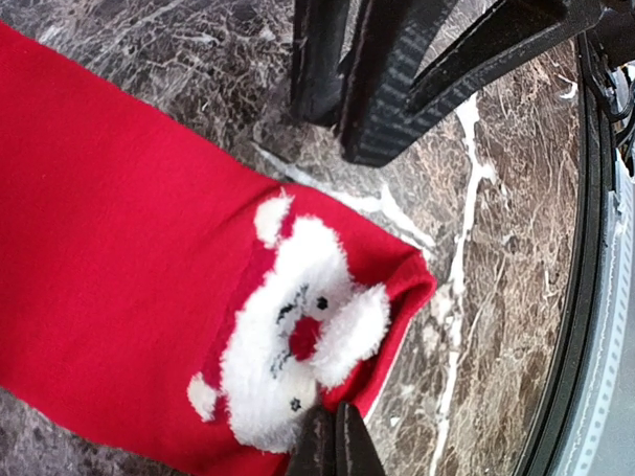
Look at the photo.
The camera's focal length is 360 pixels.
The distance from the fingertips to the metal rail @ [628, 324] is 11 in.
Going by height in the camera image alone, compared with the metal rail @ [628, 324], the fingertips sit lower.
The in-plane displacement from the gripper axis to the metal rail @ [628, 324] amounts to 10 in to the right and 3 in down.
